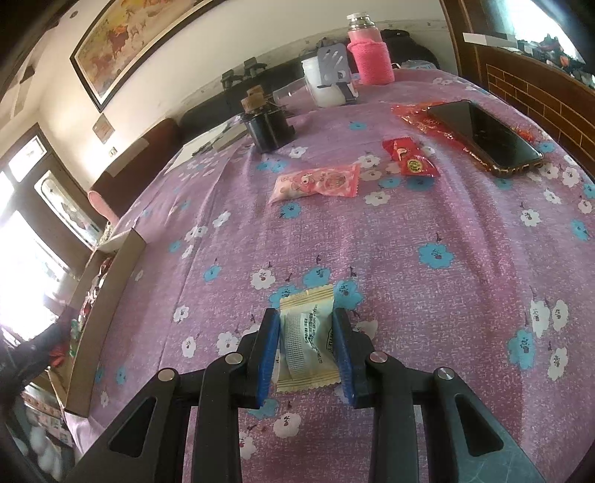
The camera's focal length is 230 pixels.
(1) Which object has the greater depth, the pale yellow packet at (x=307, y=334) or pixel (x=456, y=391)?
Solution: The pale yellow packet at (x=307, y=334) is farther.
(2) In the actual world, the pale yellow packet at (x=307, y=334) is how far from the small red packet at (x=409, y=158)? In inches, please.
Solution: They're about 6.5 inches apart.
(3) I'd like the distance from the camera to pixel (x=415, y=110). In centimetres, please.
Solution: Close to 23.1 centimetres.
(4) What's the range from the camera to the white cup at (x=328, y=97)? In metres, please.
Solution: The depth is 0.339 metres.
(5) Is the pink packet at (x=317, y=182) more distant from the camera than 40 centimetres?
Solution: nope
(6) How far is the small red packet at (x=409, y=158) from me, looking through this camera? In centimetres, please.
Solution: Somewhere near 17.2 centimetres.
